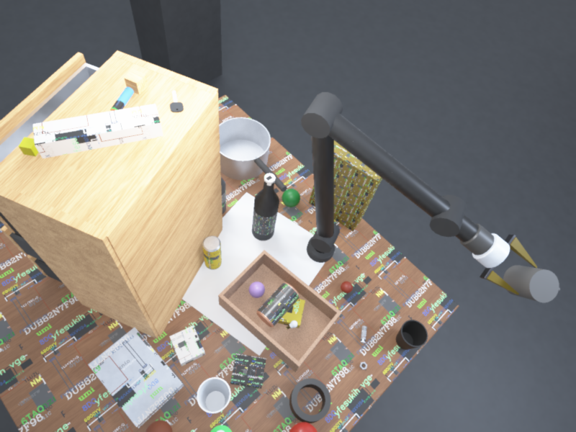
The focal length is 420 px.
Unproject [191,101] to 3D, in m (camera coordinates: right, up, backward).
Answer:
(-0.202, 0.239, -0.871)

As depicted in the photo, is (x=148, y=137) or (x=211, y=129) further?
(x=211, y=129)

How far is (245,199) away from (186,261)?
0.390 meters

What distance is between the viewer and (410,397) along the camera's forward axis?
1.885 metres

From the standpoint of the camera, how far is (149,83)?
0.885 m

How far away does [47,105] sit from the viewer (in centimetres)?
88.5

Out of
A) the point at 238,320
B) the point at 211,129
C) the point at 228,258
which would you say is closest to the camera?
the point at 211,129

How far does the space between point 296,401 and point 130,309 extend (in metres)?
0.489

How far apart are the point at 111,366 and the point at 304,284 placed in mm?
571

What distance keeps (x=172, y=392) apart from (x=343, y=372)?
47.3cm

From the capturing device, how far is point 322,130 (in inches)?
36.03

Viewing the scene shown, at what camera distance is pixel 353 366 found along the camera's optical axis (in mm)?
1214

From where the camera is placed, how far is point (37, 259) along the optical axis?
114.8 cm

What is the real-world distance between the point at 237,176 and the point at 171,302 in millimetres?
524

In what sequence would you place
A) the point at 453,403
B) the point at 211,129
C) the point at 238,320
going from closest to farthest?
the point at 211,129, the point at 238,320, the point at 453,403

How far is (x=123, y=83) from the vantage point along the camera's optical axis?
34.44 inches

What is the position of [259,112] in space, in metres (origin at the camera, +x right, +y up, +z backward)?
(-0.184, 0.667, -2.700)

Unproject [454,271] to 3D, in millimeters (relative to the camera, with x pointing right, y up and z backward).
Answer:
(897, -300, -2251)

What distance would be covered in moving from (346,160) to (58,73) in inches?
29.72

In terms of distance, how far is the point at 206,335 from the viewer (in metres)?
1.212

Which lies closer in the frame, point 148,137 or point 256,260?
point 148,137

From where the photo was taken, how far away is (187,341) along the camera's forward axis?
1168 mm
